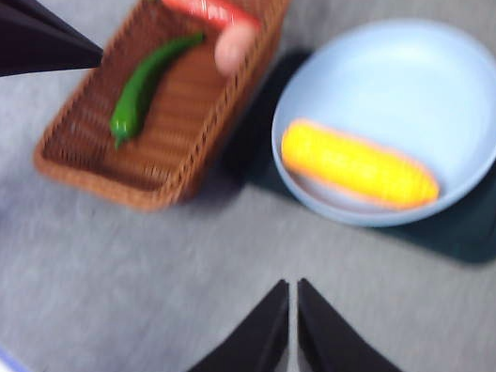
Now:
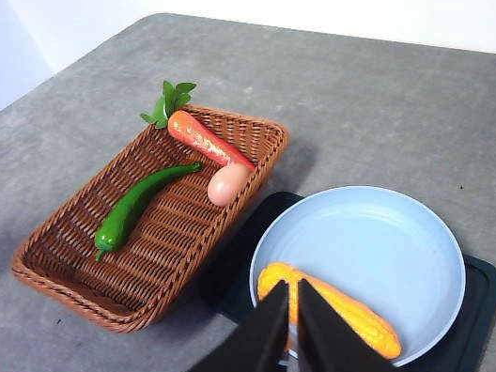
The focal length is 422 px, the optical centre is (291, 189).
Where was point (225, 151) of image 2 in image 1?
[226, 11]
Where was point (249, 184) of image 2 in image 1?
[257, 44]
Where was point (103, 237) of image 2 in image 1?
[117, 124]
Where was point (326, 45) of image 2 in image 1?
out of view
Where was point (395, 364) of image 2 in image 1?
[433, 206]
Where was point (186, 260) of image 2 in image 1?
[203, 133]
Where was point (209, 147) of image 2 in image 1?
[208, 10]
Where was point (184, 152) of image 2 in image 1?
[184, 23]
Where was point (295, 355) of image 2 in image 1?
[328, 212]
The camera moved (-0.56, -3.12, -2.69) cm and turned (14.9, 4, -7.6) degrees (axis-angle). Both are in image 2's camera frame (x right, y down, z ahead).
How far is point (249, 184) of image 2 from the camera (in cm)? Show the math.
In image 1: (257, 44)
Lens distortion: small
Corrected for the turn = (257, 44) rotated by (-14.9, -4, 7.6) degrees = (241, 153)
Disparity in y = 153 - 184 = -31 px
Pixels from centre = 153 - 189 = -36 px
Depth = (focal length * move down - pixels from centre * move ahead) / disparity = (422 * (-3.12) - (-36) * (-2.69)) / (-31) = (-1316.64 - 96.84) / (-31) = -1413.48 / (-31) = 45.6 cm
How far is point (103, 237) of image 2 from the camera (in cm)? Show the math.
In image 1: (117, 124)
Lens distortion: small
Corrected for the turn = (117, 124) rotated by (-14.9, -4, 7.6) degrees = (87, 209)
Disparity in y = 209 - 237 = -28 px
Pixels from centre = 209 - 189 = 20 px
Depth = (focal length * move down - pixels from centre * move ahead) / disparity = (422 * (-3.12) - 20 * (-2.69)) / (-28) = (-1316.64 - (-53.8)) / (-28) = -1262.84 / (-28) = 45.1 cm
